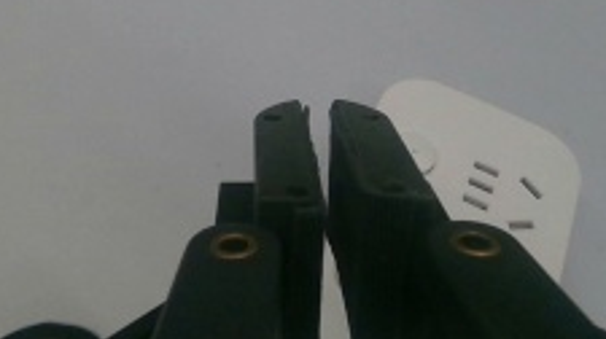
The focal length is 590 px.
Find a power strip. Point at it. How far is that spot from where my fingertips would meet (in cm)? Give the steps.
Where the fingertips would meet: at (298, 146), depth ≈ 11.2 cm
Power strip: at (496, 162), depth ≈ 18.1 cm
Ahead = object depth − fingertip depth = 18.1 − 11.2 = 6.9 cm
Right of the fingertips ≈ 6.7 cm
Down from the fingertips ≈ 0.9 cm
Distance = √(ahead² + right² + down²) = √(6.9² + 6.7² + 0.9²) = 9.7 cm
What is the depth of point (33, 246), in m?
0.189
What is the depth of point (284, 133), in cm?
9.2
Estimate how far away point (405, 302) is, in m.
0.075
